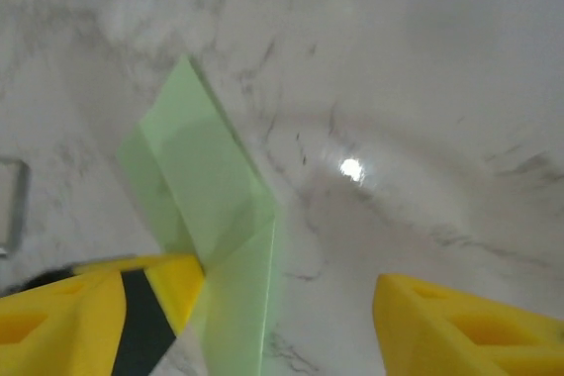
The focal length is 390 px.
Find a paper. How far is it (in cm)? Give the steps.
Pixel: (206, 200)
Edge pixels: (159, 94), (264, 337)
Size in pixels = √((264 - 159)² + (337 - 94)²) = 265 px
True size ≈ 14.4 cm
Depth = focal length · true size / size in pixels = 390 · 14.4 / 265 = 21.2 cm
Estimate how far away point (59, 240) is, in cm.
37.3
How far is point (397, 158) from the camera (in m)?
0.132
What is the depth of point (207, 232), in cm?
20.8
